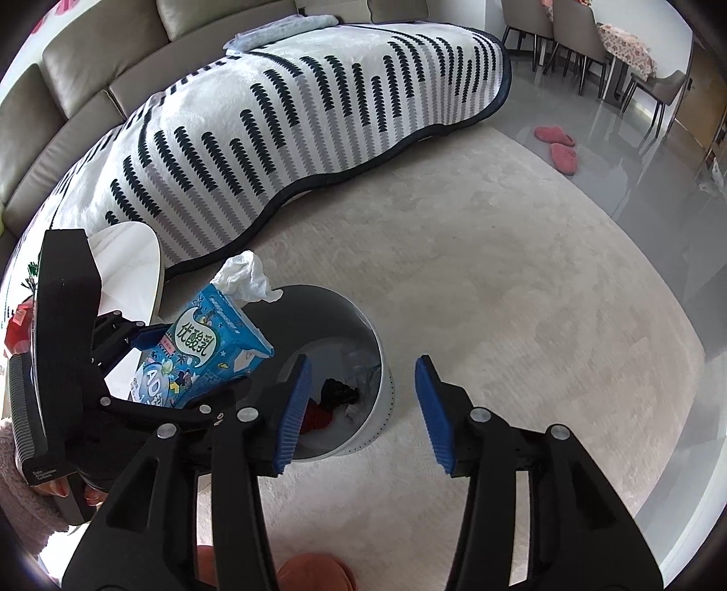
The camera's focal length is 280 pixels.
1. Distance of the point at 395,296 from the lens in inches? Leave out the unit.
25.7
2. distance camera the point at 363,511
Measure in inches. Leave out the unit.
17.1
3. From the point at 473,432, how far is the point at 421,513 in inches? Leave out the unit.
21.0
